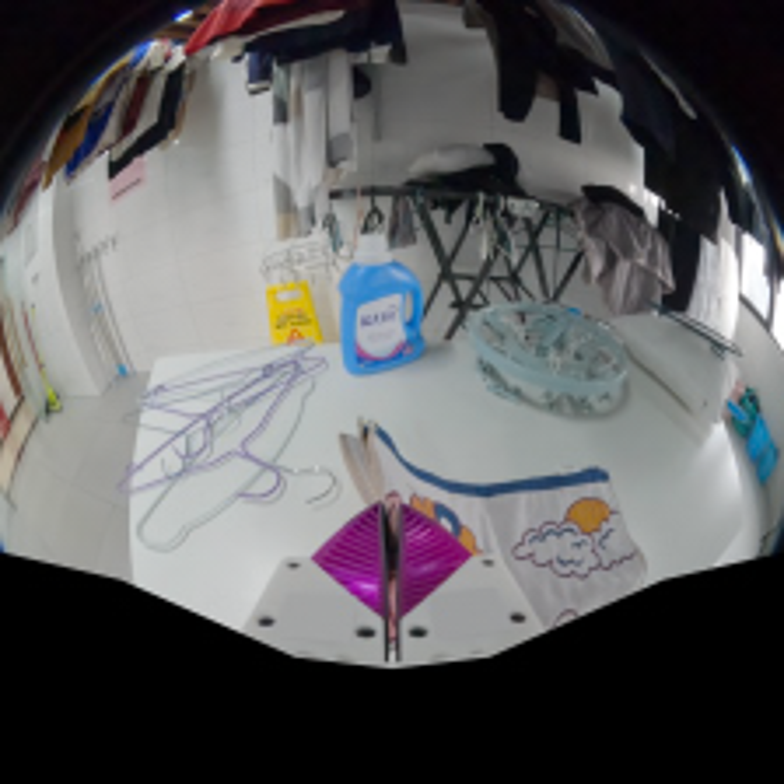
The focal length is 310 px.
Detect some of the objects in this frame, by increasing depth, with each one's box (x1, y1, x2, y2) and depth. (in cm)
- white cloth with cloud print: [343, 427, 648, 626]; 25.8 cm
- blue detergent bottle: [340, 234, 424, 374]; 46.8 cm
- light blue plastic basket: [469, 301, 626, 416]; 47.0 cm
- gray hanging garment: [570, 200, 676, 315]; 85.2 cm
- black folding drying rack: [329, 186, 584, 340]; 105.9 cm
- gray hanging garment: [388, 196, 416, 248]; 108.5 cm
- yellow caution sign: [266, 280, 322, 343]; 140.7 cm

